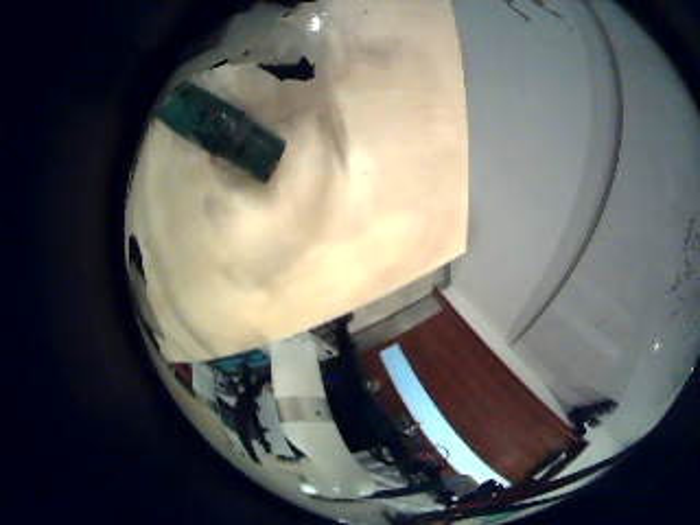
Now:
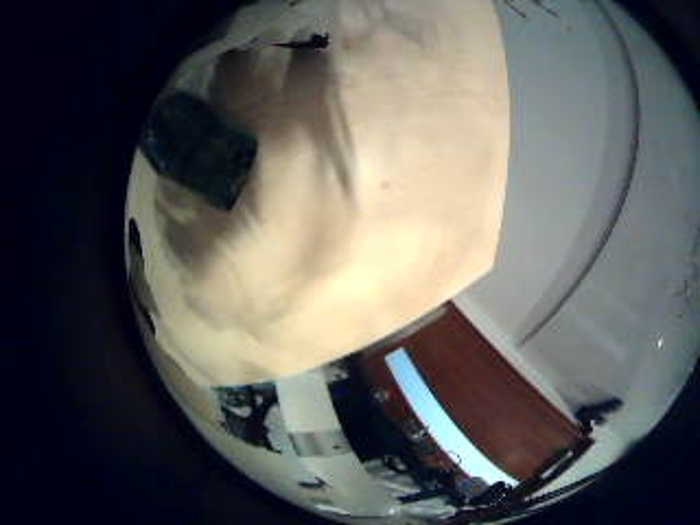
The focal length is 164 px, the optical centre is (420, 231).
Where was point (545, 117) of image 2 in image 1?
[532, 120]
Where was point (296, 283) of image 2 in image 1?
[299, 242]
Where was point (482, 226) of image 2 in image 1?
[448, 211]
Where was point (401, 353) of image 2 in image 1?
[396, 349]
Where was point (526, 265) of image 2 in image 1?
[516, 263]
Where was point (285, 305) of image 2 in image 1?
[289, 261]
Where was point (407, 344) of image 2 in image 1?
[403, 340]
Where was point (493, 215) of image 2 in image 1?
[458, 203]
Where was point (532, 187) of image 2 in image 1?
[520, 187]
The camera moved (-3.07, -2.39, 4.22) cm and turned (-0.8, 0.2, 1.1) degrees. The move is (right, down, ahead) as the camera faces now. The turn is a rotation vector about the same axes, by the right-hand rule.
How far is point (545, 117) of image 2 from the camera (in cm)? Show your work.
Same point in image 1: (532, 120)
Lens distortion: too large to triangulate
Depth: about 36.5 cm
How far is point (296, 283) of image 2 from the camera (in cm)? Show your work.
Same point in image 1: (299, 242)
Lens distortion: too large to triangulate
Depth: about 9.2 cm
